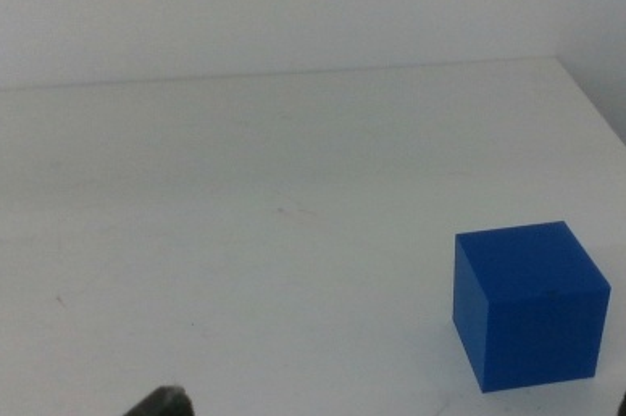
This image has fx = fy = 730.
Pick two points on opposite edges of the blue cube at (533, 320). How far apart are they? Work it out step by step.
Real size ≈ 6.9 cm
Edge pixels: (522, 227), (542, 384)
Size in pixels = √((542 - 522)² + (384 - 227)²) = 158 px
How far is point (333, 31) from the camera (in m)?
0.61
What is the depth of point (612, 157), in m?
0.49
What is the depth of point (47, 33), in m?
0.59
